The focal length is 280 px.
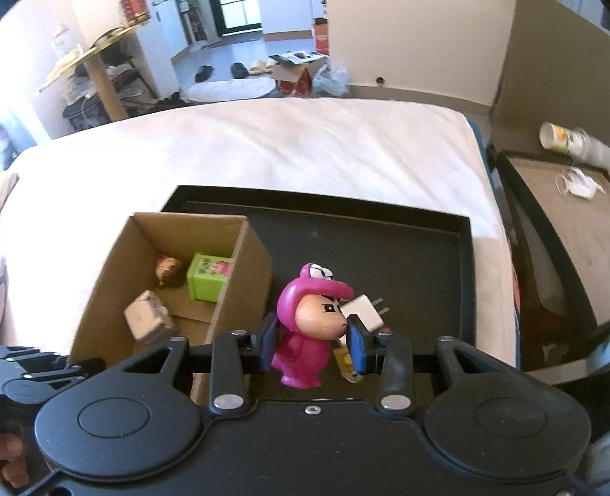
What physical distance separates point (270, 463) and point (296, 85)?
5.095ft

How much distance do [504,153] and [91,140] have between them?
103.7 centimetres

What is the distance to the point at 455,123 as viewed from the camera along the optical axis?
1.455 feet

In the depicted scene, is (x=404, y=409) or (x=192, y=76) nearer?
(x=404, y=409)

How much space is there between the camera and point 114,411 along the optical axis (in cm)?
4.4

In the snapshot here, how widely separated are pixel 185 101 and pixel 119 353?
69.14 inches

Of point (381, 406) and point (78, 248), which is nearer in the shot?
point (381, 406)

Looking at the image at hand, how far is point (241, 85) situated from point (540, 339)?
187.3cm

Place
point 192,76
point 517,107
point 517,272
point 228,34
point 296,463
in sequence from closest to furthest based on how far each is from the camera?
point 296,463
point 517,272
point 517,107
point 192,76
point 228,34

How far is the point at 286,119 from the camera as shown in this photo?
19.57 inches

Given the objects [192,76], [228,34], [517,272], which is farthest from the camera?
[228,34]

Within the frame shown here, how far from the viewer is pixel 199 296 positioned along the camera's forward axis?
27.0cm

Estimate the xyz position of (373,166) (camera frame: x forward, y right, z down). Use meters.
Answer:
(0.405, 0.091, -0.133)

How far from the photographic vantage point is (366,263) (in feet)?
1.045

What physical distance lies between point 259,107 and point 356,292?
448 millimetres

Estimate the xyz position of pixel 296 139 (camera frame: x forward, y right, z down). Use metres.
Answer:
(0.460, -0.029, -0.198)

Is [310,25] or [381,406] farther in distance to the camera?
[310,25]

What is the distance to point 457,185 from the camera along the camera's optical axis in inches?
14.31

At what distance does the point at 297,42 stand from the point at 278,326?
262.9 centimetres

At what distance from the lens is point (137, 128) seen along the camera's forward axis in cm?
57.4

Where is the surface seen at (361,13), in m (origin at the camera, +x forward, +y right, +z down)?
(0.953, 0.223, -1.124)

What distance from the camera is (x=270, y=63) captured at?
1.608 metres

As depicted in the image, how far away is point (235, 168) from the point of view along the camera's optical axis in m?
0.436
